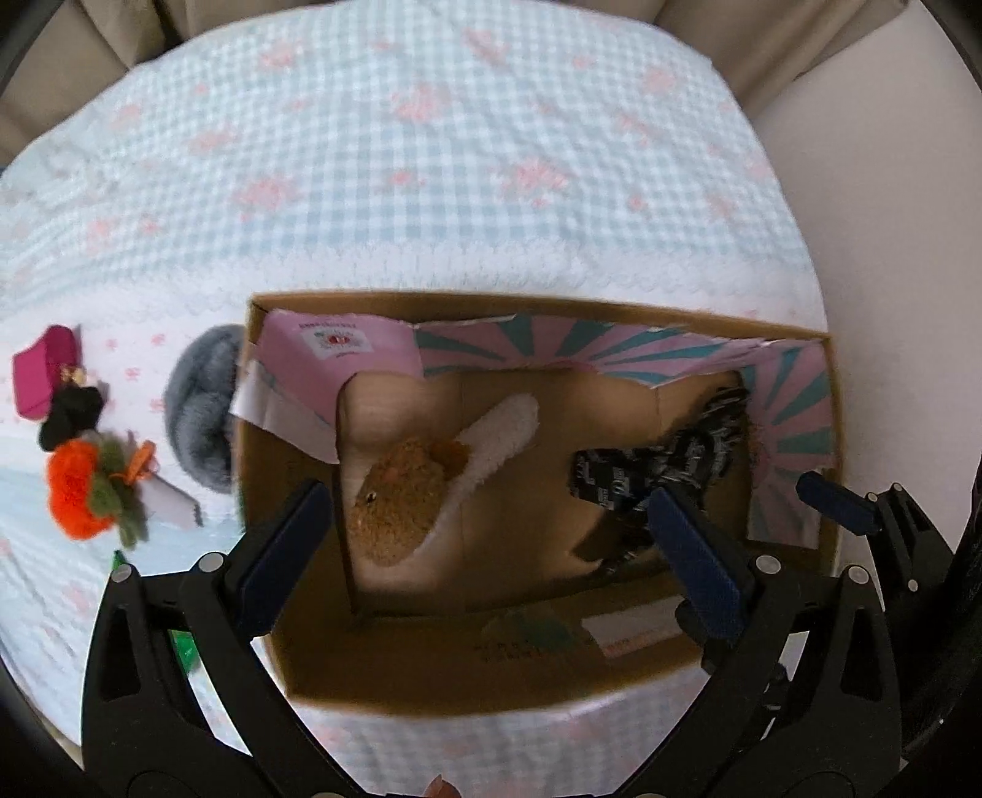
Would you mind estimating how wide the brown plush toy is? Measure in meters. Answer: 0.040m, roughly.
So how far away from us is the brown plush toy in this picture? Measure in meters. Answer: Roughly 0.166m.
Estimate how far the brown plush toy at (399, 496) lies from the pink-lined cardboard box at (552, 668) in the physical scene. Measure in meters. Answer: They're about 0.109m apart.
